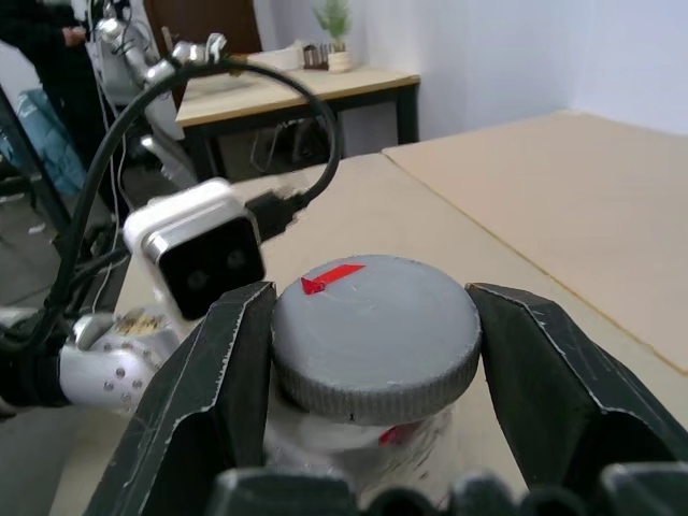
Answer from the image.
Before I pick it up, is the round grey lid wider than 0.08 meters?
no
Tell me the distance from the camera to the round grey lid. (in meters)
0.085 meters
